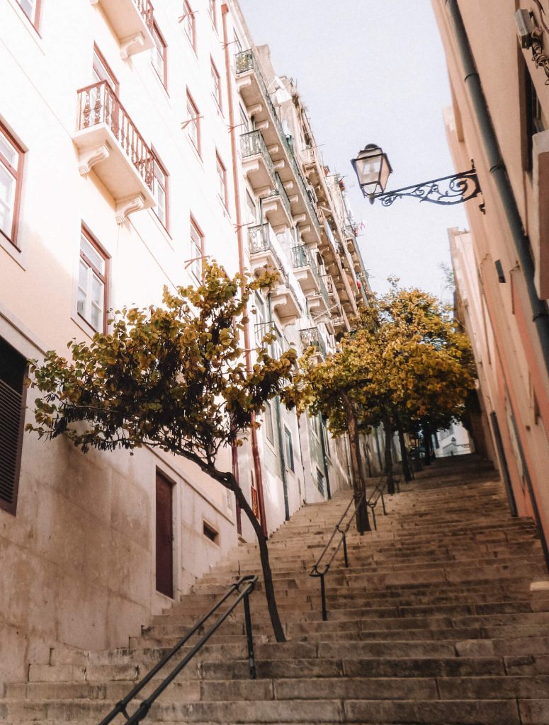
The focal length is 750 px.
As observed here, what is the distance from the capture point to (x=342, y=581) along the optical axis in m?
11.9

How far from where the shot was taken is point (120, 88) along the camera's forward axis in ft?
49.5

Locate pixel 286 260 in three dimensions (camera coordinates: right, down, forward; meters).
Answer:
(0.48, -4.01, 29.42)

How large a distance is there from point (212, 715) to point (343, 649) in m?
1.92

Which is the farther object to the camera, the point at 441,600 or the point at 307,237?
the point at 307,237

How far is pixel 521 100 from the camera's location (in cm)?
493

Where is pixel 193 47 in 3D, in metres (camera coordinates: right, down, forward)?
(-2.39, -9.25, 21.89)

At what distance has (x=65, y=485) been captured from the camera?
33.0 feet

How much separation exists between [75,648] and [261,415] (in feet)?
40.3

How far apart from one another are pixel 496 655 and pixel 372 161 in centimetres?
565

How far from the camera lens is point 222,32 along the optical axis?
85.8 ft

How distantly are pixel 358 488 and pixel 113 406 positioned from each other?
856cm

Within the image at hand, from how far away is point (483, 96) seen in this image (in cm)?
793

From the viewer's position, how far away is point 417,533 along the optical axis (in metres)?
15.2

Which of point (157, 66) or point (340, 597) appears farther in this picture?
point (157, 66)

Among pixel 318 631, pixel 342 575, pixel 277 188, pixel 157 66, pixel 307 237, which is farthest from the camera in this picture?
pixel 307 237

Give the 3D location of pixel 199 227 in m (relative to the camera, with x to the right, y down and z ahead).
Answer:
(-1.90, -3.42, 18.88)

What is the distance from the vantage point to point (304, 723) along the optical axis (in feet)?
20.2

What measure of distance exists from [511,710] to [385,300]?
27.5 m

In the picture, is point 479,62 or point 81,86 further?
point 81,86

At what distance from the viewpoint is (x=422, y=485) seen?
2511cm

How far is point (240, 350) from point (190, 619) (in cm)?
455

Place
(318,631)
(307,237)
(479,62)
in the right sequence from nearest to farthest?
(479,62), (318,631), (307,237)
